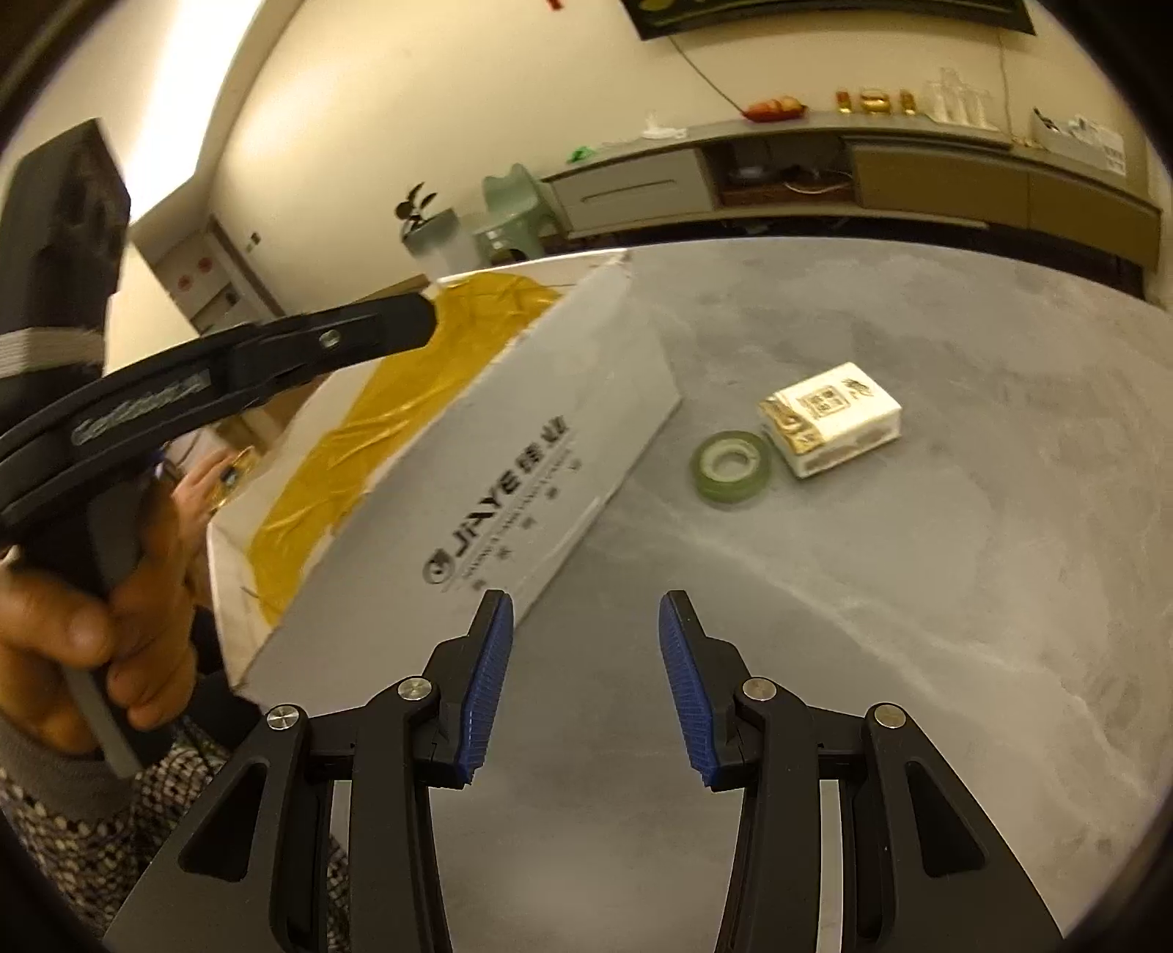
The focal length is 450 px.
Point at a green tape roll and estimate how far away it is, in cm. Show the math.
Location: (731, 465)
Edge pixels: (690, 467), (770, 467)
Size in pixels = 770 - 690 = 80 px
Actual size ~ 4.7 cm
Depth = focal length * actual size / size in pixels = 450 * 4.7 / 80 = 26.4 cm
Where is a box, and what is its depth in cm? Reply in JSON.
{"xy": [836, 415], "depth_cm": 22.2}
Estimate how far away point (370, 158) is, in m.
2.018
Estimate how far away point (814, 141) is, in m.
1.065
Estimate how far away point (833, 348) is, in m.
0.290
